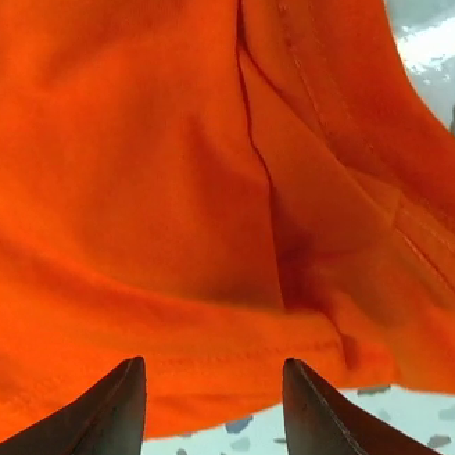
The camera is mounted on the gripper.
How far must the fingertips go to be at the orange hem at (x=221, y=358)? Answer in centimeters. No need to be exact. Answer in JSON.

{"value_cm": 4}

